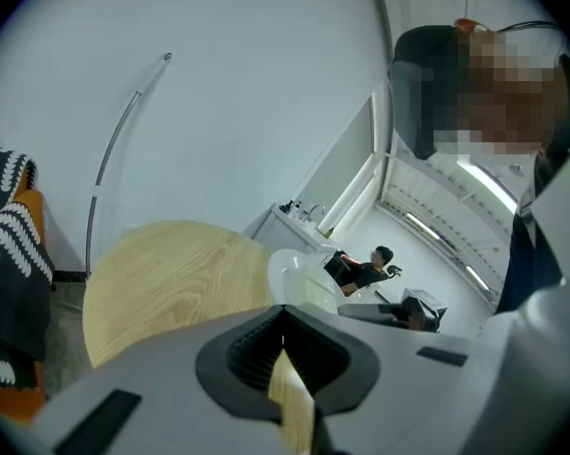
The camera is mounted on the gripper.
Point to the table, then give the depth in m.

x=174, y=278, 0.22 m

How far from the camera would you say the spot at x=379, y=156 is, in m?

~2.04 m

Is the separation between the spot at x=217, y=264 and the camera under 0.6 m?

yes

